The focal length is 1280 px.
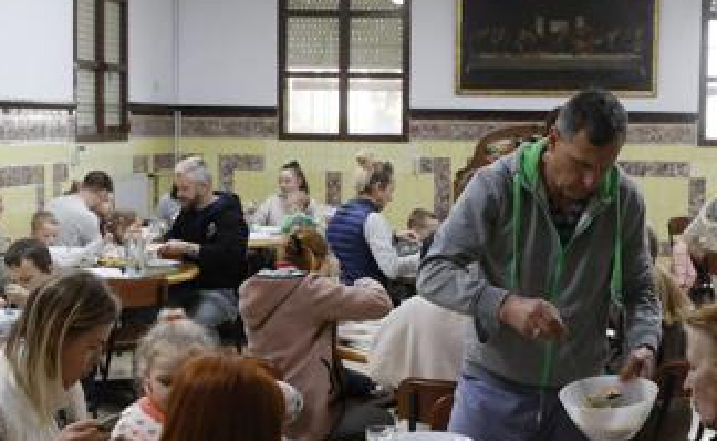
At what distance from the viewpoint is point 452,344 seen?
4.83 m

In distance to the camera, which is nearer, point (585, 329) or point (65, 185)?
point (585, 329)

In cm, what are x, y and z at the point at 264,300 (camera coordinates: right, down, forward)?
(-36, 31, 496)

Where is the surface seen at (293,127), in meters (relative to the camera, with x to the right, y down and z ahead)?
(-0.70, -1.00, 14.07)

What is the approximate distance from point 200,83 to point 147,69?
0.95 metres

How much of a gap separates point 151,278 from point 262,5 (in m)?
7.41

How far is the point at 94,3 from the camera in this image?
1184 centimetres

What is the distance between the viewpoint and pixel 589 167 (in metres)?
3.29

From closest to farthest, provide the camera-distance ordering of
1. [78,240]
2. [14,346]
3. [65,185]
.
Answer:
[14,346] < [78,240] < [65,185]

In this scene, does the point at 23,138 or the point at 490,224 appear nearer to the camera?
the point at 490,224

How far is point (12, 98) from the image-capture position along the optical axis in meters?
10.1

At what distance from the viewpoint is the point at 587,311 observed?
3.41 meters

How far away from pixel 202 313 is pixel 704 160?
732 centimetres

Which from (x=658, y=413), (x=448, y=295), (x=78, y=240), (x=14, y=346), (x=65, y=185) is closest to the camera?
(x=14, y=346)

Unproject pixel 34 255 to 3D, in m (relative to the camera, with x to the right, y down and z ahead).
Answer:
(-1.49, 0.17, 6.08)

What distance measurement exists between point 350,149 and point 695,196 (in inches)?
146

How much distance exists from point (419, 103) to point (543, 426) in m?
10.5

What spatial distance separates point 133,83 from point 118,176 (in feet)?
3.54

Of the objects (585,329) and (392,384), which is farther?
(392,384)

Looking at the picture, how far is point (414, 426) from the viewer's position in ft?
15.0

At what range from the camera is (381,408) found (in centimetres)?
527

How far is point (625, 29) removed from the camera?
524 inches

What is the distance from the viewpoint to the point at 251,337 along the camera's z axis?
5.05m
